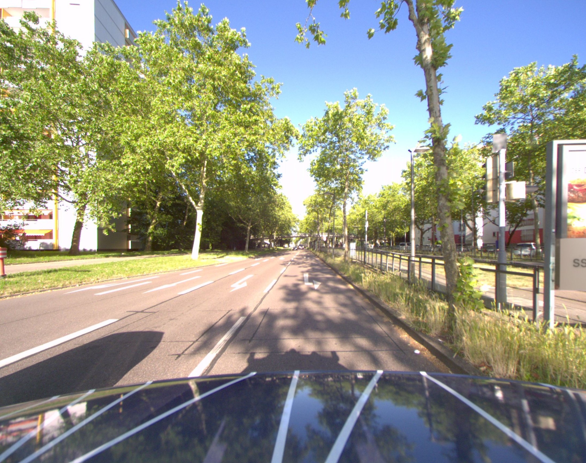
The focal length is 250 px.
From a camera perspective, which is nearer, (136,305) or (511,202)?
(511,202)

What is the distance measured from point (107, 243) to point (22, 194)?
88.8ft

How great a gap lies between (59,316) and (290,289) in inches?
267

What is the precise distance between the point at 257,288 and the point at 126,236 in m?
41.9

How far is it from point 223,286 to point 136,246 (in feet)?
135

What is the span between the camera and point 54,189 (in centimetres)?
1709

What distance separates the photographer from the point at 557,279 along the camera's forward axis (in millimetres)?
3105

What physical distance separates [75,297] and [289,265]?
13865mm

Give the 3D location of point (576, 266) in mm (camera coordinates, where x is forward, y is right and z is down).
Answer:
(3091, 3665, 448)

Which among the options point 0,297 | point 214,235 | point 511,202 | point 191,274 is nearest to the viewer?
point 511,202

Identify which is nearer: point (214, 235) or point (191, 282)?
point (191, 282)

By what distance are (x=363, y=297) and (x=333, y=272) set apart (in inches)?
283

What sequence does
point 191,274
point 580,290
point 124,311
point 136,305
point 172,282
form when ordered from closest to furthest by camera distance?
point 580,290 → point 124,311 → point 136,305 → point 172,282 → point 191,274

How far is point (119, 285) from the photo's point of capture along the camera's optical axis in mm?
11457

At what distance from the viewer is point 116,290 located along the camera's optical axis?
10.1 metres

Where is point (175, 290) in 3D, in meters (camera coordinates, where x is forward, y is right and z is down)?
(9.82, -4.74, 2.41)

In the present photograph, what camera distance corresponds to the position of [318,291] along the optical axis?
8.68 metres

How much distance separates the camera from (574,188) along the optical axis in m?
3.11

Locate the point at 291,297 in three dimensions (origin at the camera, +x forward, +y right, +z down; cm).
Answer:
(774, -7, 213)

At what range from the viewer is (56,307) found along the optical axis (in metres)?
7.41

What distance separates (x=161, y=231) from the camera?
36077mm

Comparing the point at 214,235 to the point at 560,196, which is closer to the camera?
the point at 560,196

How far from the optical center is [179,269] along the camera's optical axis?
685 inches
